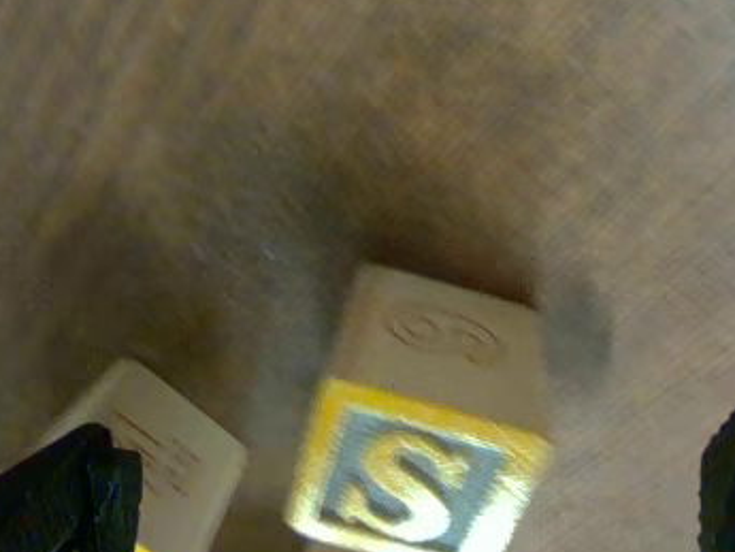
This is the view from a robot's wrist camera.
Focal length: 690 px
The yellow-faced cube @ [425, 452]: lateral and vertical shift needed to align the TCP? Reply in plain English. Roughly 0.5 cm to the right and 0.3 cm up.
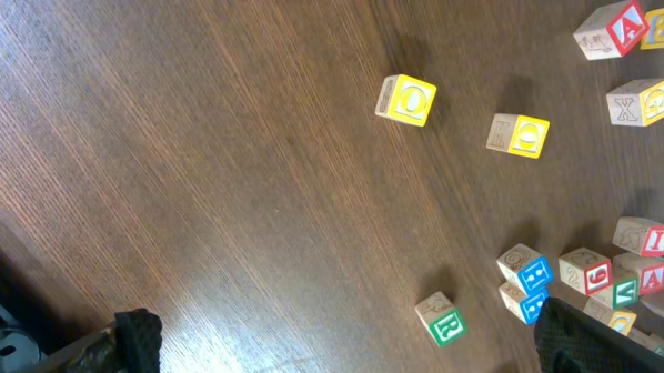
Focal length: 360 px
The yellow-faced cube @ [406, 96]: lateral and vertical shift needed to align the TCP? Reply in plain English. Roughly 5.0 cm to the right and 2.6 cm up.
